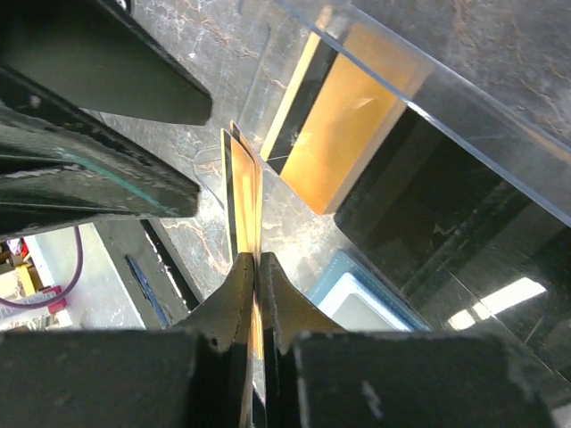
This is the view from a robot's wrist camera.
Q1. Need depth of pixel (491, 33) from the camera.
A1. ~14.9 cm

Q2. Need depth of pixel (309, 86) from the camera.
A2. ~19.1 cm

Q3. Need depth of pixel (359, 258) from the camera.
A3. ~20.6 cm

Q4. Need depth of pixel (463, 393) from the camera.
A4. ~3.1 cm

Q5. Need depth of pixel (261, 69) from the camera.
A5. ~23.3 cm

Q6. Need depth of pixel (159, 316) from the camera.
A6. ~41.7 cm

